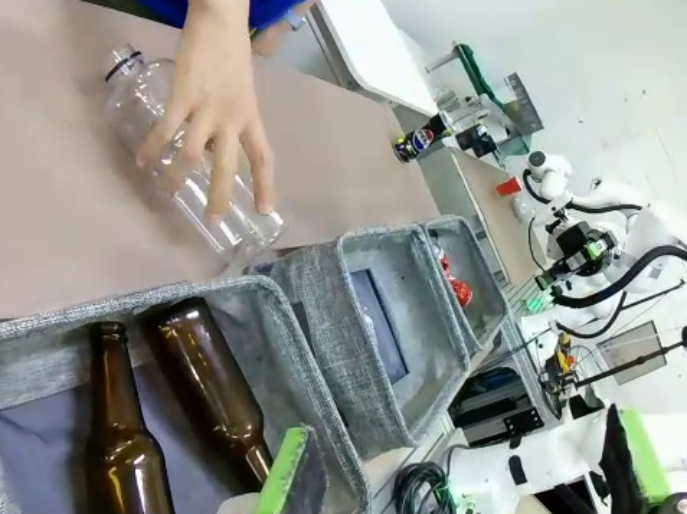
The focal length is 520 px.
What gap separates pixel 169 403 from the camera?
0.379 meters

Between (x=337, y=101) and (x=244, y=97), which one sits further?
(x=337, y=101)

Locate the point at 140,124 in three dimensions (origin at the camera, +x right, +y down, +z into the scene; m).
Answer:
(-0.185, -0.122, 0.442)

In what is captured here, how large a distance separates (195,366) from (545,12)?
362.0 centimetres

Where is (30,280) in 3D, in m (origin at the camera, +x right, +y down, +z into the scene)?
(-0.222, 0.013, 0.325)

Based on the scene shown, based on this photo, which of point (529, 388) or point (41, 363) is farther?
point (529, 388)

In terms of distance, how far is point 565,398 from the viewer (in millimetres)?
2121

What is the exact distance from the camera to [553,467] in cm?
85.7

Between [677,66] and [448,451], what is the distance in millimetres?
3236

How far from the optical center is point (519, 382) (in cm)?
228.4

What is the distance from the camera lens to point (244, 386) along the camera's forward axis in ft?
1.222

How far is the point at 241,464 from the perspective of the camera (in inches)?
14.70

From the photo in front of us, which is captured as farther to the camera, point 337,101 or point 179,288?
point 337,101

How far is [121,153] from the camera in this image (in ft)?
1.470

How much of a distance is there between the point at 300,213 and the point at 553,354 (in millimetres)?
1798

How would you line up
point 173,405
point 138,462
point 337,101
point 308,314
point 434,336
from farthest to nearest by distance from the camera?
point 337,101 > point 434,336 > point 308,314 > point 173,405 > point 138,462

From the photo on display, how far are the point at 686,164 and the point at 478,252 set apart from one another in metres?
2.822

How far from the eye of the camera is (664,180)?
3.008 meters

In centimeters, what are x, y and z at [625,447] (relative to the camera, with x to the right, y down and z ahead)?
(6.9, 4.6, 10.9)

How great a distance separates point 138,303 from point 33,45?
288 mm

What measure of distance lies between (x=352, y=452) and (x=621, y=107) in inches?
139.04

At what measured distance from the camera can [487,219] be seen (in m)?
1.955

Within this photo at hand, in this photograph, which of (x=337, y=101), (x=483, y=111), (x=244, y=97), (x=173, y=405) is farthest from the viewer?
(x=483, y=111)
